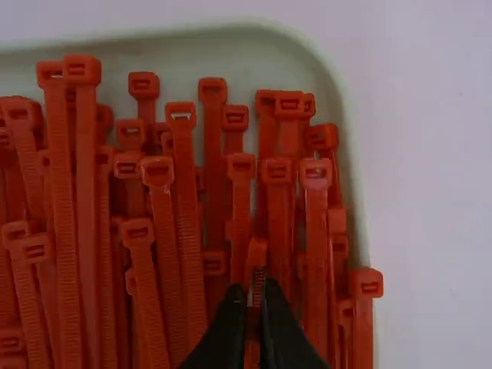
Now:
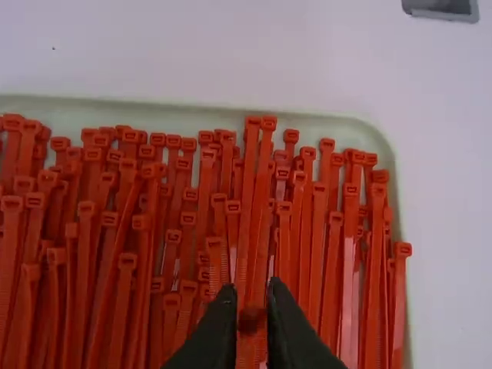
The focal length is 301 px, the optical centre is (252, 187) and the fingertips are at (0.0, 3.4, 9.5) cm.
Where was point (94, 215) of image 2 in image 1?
out of view
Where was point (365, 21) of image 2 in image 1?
out of view
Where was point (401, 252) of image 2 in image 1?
[364, 292]
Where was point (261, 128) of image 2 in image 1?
[69, 83]
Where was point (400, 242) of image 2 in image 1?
[362, 272]
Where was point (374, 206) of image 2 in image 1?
[308, 207]
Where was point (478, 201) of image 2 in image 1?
out of view
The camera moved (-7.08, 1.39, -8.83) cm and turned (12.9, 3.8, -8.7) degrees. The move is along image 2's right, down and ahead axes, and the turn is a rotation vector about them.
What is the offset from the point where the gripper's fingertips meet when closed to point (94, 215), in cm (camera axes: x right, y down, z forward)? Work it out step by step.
In image 1: out of view, so can't triangulate
Estimated depth ~ 15.9 cm
Right of the camera = (x - centre x) * depth / focal length = (94 - 252) * 15.9 / 301 = -8.3 cm
Down from the camera = (y - centre y) * depth / focal length = (215 - 187) * 15.9 / 301 = 1.5 cm
Offset = (right, down, depth) - fingertips = (-8.3, 1.5, 15.9) - (0.0, 3.4, 9.5) = (-8.3, -1.9, 6.4) cm
Between the fingers? no
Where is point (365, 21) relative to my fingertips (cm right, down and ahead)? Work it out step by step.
In image 1: out of view, so can't triangulate
Estimated depth ~ 23.0 cm
Right of the camera ~ 8.7 cm
Down from the camera ~ -12.9 cm
Offset = (right, down, depth) - fingertips = (8.7, -12.9, 23.0) - (0.0, 3.4, 9.5) = (8.7, -16.3, 13.5) cm
Between the fingers? no
